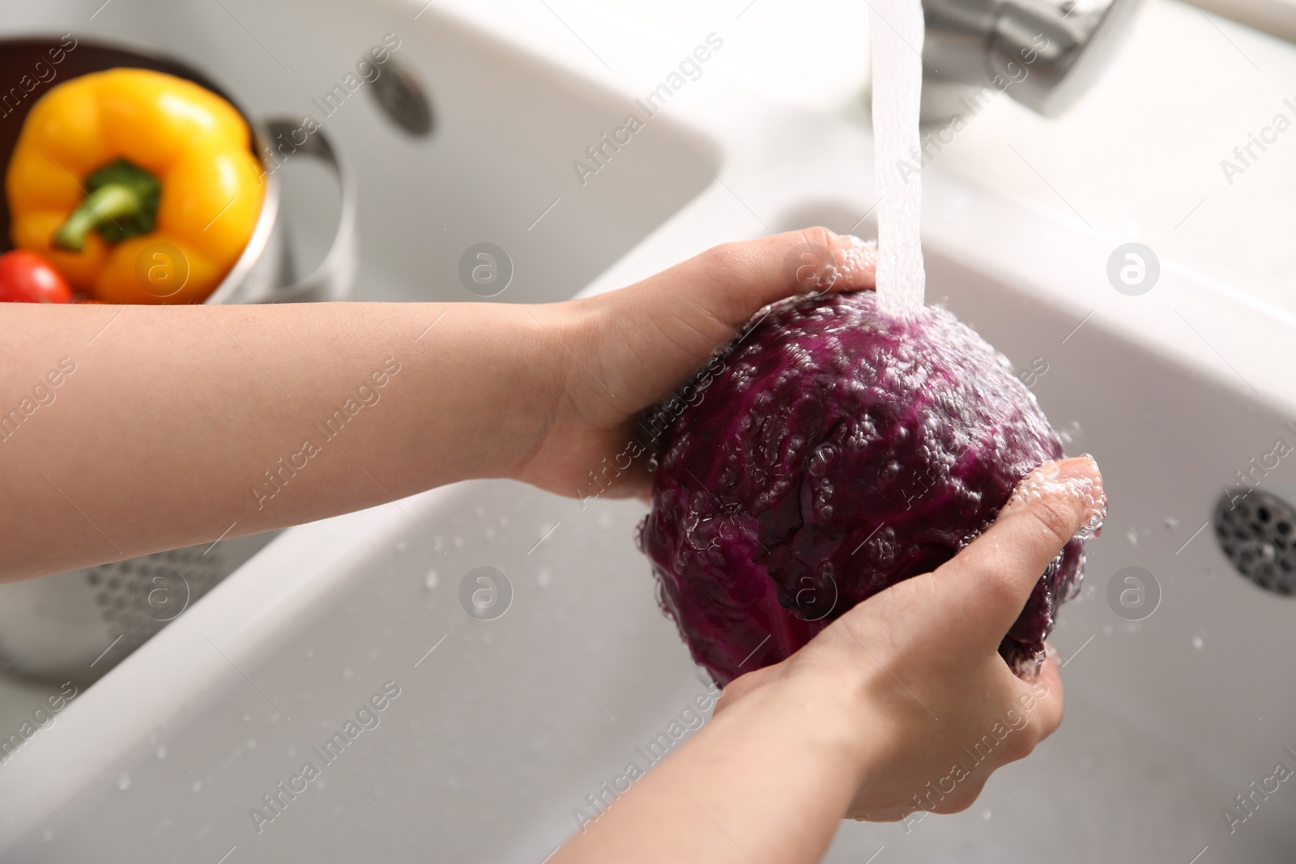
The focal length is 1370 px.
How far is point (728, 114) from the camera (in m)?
0.584
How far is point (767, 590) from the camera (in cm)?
41.1
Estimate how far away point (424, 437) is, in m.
0.467
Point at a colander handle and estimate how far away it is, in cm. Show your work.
Position in the image: (347, 233)
Opposite edges: (317, 129), (330, 300)
Span in the image = √((330 − 317)² + (300 − 129)²) = 171 px
Actual span ≈ 7.3 cm
Depth = focal length × actual span / span in the image = 1370 × 7.3 / 171 = 58.5 cm
